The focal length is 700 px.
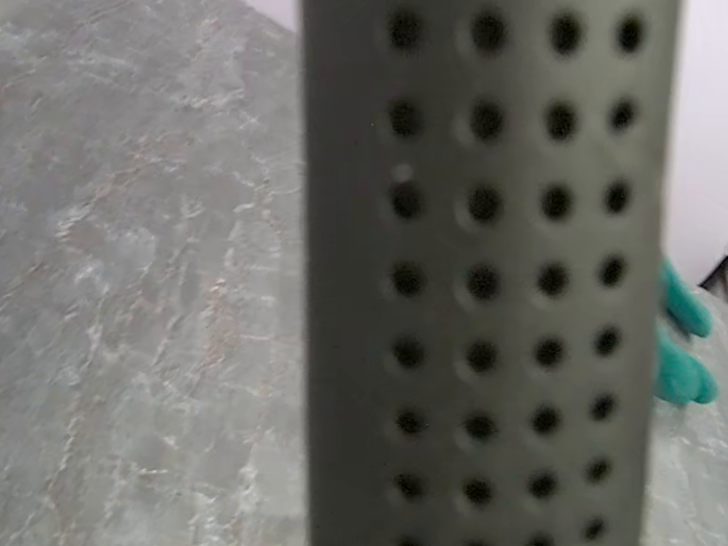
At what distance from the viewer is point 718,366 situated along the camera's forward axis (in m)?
0.433

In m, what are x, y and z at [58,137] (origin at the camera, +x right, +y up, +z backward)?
(-0.132, 0.056, -0.329)

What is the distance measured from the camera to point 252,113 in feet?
1.332

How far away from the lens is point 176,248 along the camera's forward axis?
312 millimetres

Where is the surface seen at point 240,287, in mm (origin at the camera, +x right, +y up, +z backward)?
(-51, -6, -311)

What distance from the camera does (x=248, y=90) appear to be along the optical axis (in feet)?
1.380

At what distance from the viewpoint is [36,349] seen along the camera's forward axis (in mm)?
253

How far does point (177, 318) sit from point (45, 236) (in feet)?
0.192

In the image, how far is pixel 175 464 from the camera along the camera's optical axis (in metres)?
0.243

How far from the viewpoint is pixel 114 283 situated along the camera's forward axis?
285 mm

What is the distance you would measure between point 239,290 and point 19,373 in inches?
3.60

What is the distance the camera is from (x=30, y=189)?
0.988ft

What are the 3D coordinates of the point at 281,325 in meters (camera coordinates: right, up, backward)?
(-0.033, -0.021, -0.305)

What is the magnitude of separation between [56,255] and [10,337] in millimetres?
40

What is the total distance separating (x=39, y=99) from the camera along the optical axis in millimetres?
339
